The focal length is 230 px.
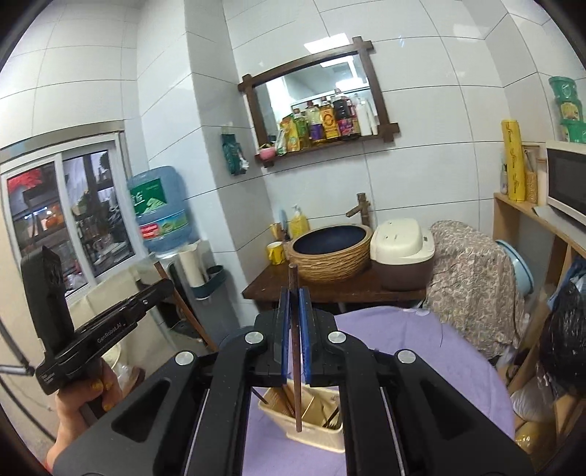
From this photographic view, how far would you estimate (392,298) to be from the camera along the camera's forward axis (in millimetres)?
718

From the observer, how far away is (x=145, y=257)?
1044mm

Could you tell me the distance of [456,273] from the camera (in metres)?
0.622

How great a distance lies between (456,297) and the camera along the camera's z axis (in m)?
0.611

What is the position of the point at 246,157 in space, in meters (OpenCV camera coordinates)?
(-0.256, -0.425, 1.150)

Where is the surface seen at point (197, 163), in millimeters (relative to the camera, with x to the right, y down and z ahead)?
(-442, -335, 933)

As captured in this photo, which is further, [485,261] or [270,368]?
[485,261]

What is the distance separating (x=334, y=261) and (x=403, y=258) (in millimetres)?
265

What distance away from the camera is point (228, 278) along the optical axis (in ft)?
3.658

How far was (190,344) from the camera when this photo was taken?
1010 millimetres

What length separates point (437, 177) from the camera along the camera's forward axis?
0.926 meters

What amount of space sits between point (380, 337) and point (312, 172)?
0.894m

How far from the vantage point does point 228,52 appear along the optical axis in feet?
3.278

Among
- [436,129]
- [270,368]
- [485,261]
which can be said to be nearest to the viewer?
[270,368]

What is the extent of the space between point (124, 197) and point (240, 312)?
3.018ft

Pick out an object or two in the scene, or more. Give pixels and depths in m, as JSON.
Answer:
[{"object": "purple-clothed table", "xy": [421, 348], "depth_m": 0.447}]

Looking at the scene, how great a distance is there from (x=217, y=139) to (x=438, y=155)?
3.518 feet

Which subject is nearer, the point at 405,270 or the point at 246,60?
the point at 405,270
